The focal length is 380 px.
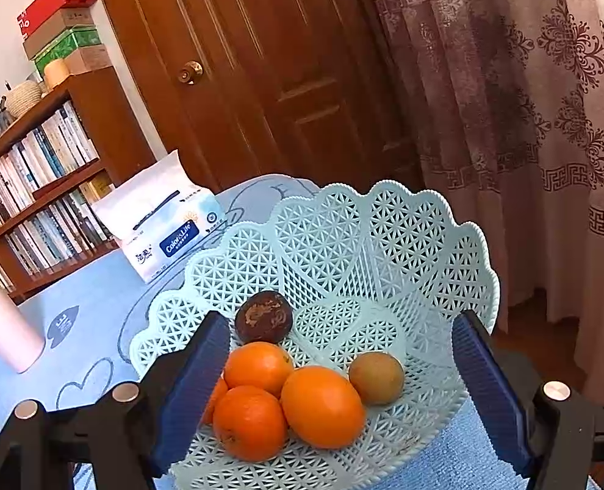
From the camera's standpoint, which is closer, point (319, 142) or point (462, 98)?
point (462, 98)

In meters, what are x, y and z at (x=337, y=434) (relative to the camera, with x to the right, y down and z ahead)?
(0.014, 0.087, 0.156)

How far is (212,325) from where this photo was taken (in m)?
0.11

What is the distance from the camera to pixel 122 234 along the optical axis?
1.343ft

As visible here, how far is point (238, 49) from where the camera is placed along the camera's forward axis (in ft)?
3.30

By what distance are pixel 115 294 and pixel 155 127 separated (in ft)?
2.94

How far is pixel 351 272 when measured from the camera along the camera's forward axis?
0.26 m

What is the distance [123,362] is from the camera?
0.965ft

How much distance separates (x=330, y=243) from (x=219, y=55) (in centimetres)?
97.5

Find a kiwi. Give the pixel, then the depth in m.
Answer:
[376, 377], 0.172 m

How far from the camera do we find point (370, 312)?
0.775ft

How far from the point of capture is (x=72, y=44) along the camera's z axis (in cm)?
86.3

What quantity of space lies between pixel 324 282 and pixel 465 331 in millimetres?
174

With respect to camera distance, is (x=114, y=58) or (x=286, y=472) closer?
(x=286, y=472)

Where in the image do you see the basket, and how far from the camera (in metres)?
(402, 248), 0.234 metres

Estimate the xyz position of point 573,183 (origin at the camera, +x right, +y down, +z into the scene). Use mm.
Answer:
(544, -118, 605)

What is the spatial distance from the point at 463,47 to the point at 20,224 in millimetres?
1561

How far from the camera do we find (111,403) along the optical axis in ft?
0.24

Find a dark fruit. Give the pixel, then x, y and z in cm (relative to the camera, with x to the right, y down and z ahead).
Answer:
[263,318], at (-2.5, 4.8, 24.0)
